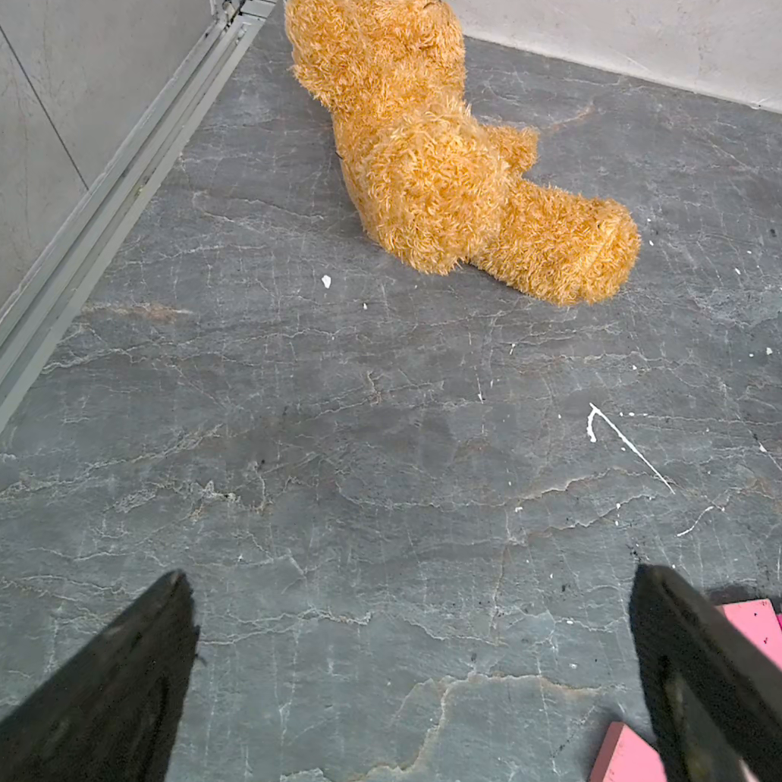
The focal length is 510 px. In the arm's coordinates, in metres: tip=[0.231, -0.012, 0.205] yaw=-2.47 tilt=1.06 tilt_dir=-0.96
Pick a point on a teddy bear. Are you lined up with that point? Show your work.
Teddy bear: pixel (447, 202)
Spot straight below the gripper: (377, 651)
Offset right in the picture ≈ 0.019 m
Offset up in the picture ≈ 0.152 m
Picture right, in the arm's axes = (cos(yaw), sin(yaw)) = (cos(-2.47), sin(-2.47)) = (-0.783, -0.622)
Picture up, in the arm's axes = (-sin(yaw), cos(yaw)) = (0.622, -0.783)
Move = offset right × picture right + offset up × picture up = 0.019 × (-0.783, -0.622) + 0.152 × (0.622, -0.783) = (0.080, -0.131) m
Target = tip + move = (0.231, -0.012) + (0.080, -0.131) = (0.311, -0.143) m
Distance to move = √(0.080² + (-0.131)²) = 0.153 m
Lined up (within 0.02 m)? 0.153 ≥ 0.02, so no
